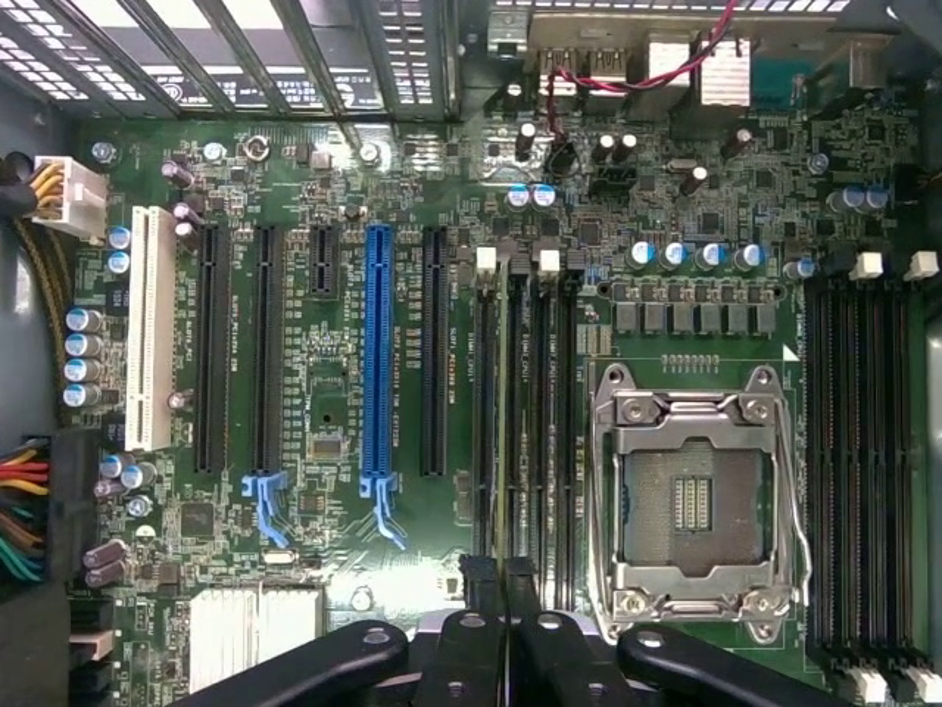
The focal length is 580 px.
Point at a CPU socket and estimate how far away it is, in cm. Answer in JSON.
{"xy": [695, 516], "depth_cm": 21.3}
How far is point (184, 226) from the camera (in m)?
0.205
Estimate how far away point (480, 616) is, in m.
0.105
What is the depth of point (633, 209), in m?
0.219
